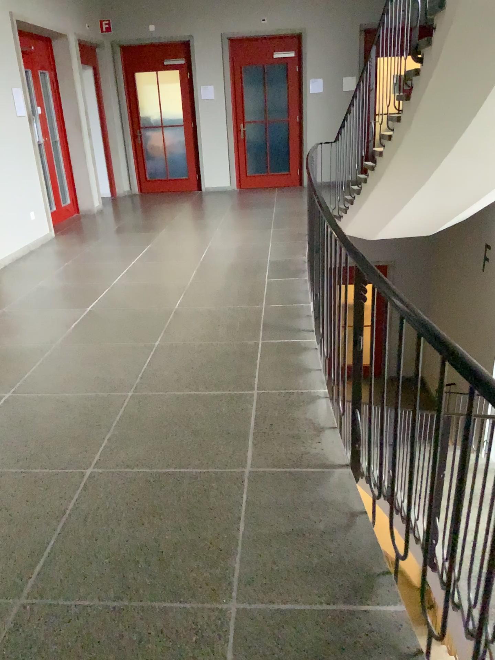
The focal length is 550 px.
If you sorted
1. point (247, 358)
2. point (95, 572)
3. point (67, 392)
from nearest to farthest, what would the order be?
point (95, 572) < point (67, 392) < point (247, 358)

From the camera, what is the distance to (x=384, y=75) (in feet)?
15.6

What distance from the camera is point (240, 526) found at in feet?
6.63

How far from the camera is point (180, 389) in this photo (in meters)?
3.02

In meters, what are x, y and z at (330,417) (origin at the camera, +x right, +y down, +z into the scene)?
(0.41, 0.46, 2.67)

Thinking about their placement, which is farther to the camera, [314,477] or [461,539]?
[314,477]

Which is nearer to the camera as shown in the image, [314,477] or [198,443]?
[314,477]

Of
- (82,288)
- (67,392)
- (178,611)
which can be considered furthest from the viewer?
(82,288)

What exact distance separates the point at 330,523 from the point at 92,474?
102 cm

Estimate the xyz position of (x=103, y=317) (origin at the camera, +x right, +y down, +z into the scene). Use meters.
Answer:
(-1.07, -0.04, 4.08)

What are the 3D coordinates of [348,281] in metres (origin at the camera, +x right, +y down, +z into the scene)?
(0.44, -0.18, 2.38)

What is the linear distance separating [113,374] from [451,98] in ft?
9.41

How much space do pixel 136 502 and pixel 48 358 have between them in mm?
1605

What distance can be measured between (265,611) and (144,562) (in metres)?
0.46

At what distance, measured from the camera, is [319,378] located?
3.06 m

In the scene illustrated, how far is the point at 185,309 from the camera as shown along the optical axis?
13.6ft

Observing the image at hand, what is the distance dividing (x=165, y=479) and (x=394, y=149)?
11.4 feet

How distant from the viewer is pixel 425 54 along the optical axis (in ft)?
11.8

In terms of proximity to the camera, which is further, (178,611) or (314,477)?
(314,477)

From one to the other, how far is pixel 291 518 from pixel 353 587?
369mm

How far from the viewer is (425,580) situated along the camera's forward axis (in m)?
1.55

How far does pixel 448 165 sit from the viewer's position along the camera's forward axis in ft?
14.8

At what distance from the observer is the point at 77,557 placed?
190 cm
